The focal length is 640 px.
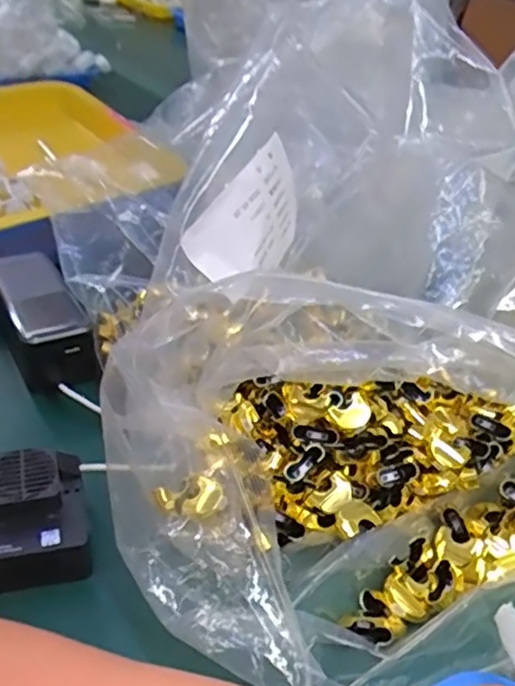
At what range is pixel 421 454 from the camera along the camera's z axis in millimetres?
420

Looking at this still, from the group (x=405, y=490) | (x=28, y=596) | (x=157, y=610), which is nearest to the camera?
(x=157, y=610)

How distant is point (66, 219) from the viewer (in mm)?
561

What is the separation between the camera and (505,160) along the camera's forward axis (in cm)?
38.9

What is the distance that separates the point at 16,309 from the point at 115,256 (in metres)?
0.123

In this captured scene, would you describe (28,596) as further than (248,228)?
No

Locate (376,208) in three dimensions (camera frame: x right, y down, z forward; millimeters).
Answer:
(97, -108, 536)

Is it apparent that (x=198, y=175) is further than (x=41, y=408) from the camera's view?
No

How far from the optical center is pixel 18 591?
354mm

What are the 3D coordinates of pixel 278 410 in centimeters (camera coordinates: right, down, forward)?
(1.4, 4.6, 42.9)

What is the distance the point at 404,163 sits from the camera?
51.9 centimetres

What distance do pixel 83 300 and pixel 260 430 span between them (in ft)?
0.629

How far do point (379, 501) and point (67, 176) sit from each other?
15.44 inches

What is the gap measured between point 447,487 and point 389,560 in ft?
0.203

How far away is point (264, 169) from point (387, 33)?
0.157 meters

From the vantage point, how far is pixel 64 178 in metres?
0.582

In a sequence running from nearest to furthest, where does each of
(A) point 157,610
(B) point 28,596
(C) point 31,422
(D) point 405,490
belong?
(A) point 157,610 < (B) point 28,596 < (D) point 405,490 < (C) point 31,422

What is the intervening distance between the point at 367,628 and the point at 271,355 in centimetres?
17.1

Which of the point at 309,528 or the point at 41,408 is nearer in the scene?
the point at 309,528

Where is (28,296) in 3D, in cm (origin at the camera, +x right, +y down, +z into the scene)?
(-18.0, -3.6, 50.3)

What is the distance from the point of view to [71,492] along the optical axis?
0.369 meters

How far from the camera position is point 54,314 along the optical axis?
1.596 feet

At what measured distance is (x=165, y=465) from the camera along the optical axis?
1.287 ft
